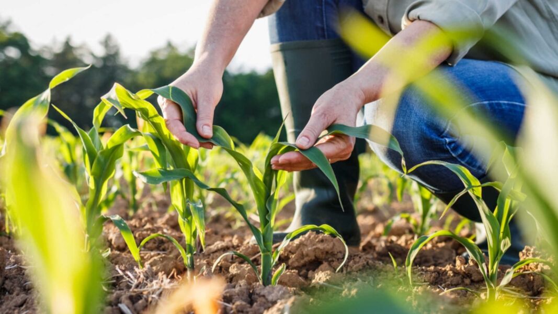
From the image, the width of the green rubber boot at (298, 104) is estimated at 130 millimetres.
The estimated length of the green rubber boot at (298, 104) is 395 millimetres.
Along the camera's viewing axis, the green leaf at (189, 174) is 1089 millimetres out.
